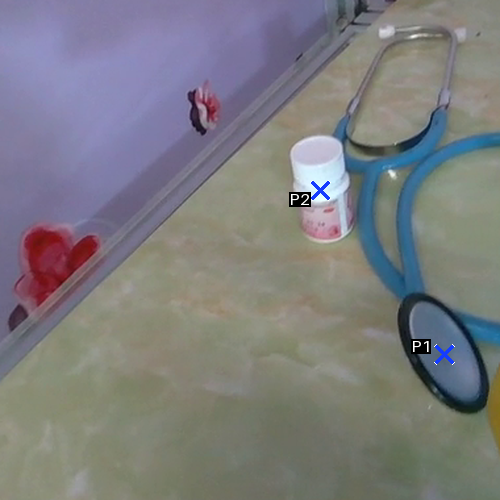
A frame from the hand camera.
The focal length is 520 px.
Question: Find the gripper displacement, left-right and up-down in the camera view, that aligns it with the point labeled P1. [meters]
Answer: right by 0.080 meters, down by 0.075 meters

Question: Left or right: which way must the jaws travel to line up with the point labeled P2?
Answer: right

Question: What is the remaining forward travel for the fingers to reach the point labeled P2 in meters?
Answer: ~0.152 meters

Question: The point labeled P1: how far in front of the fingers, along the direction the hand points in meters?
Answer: ~0.073 meters

